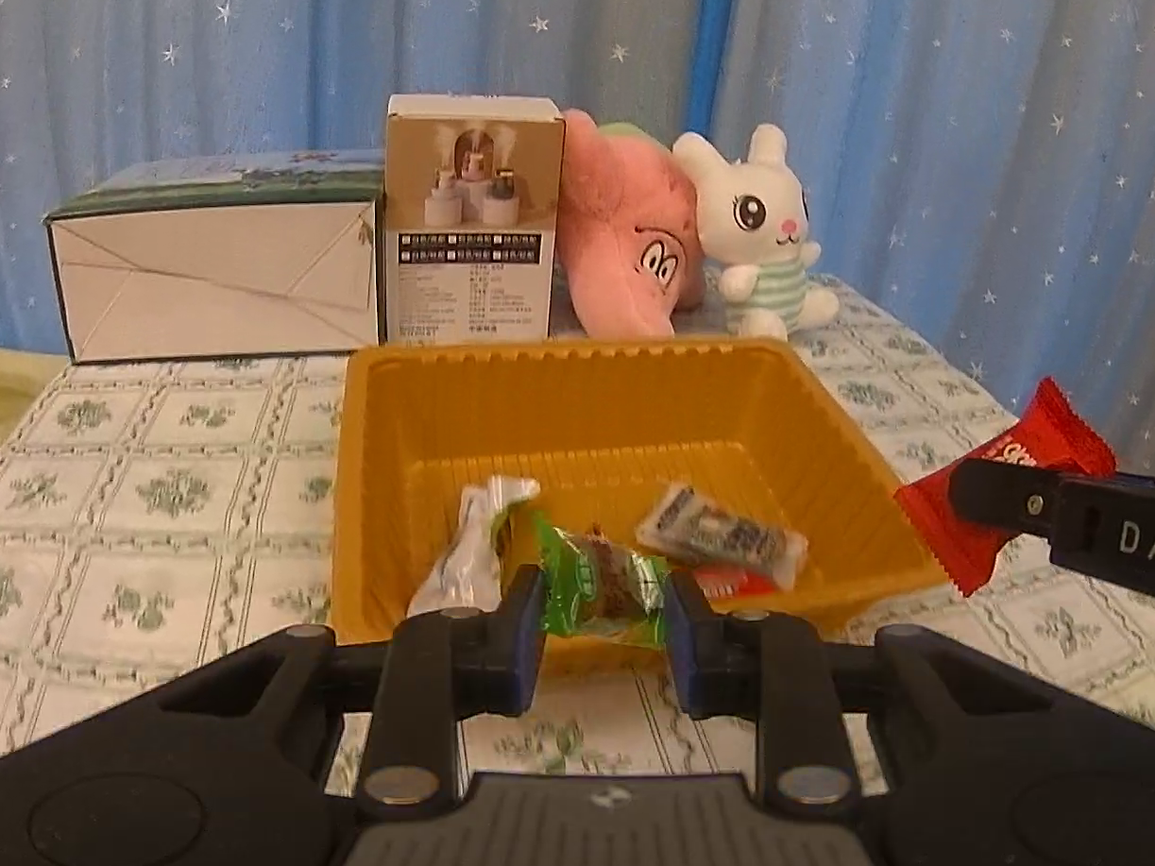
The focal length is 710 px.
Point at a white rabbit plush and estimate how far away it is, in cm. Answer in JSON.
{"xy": [750, 209], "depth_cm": 54.5}
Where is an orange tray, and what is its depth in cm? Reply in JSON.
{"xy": [603, 422], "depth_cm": 43.5}
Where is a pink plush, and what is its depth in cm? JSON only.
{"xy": [629, 247], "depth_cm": 56.2}
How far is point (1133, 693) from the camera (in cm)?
29.7
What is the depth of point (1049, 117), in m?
0.73
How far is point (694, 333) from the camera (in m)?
0.62
